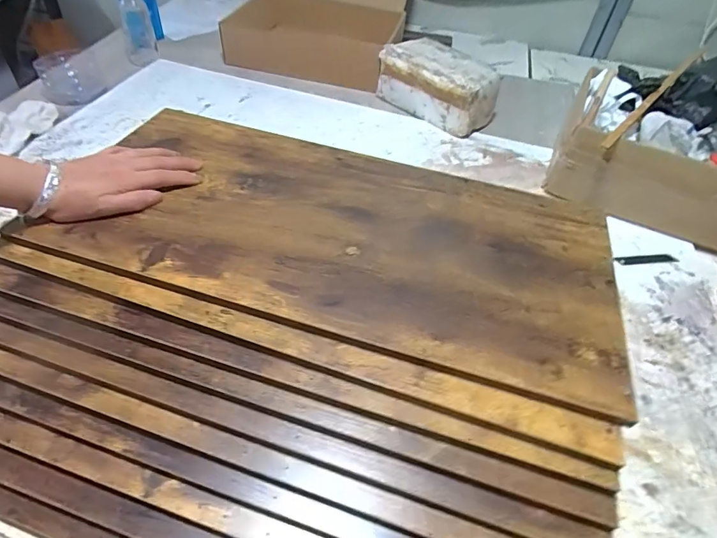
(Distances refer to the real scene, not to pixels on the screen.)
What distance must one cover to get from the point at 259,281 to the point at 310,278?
0.156ft

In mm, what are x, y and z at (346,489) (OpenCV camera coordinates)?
(-9, 174, 344)

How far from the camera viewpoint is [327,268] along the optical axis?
416mm

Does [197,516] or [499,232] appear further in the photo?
[499,232]

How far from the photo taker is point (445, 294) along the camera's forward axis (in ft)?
1.33

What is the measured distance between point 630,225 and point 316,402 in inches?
23.92

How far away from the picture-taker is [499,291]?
0.41m

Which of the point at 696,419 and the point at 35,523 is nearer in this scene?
the point at 35,523

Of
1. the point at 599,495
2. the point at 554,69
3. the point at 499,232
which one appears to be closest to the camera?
the point at 599,495

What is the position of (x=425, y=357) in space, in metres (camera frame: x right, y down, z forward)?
(0.055, 0.073, 0.358)

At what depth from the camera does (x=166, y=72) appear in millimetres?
1000

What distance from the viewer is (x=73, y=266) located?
415 millimetres

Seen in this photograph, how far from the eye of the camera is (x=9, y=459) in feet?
1.23

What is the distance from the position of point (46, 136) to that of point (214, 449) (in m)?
0.70

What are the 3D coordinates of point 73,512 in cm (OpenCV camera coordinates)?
(-23.3, 19.9, 35.5)

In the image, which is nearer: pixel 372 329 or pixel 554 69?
pixel 372 329

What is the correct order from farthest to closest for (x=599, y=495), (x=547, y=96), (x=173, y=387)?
(x=547, y=96), (x=173, y=387), (x=599, y=495)

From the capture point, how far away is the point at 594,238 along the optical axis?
48.4 cm

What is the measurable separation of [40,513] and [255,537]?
0.18 meters

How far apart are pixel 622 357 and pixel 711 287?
391 mm

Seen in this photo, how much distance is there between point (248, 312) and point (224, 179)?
199mm

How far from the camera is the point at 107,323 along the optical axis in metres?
0.39

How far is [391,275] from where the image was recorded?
41.7 cm
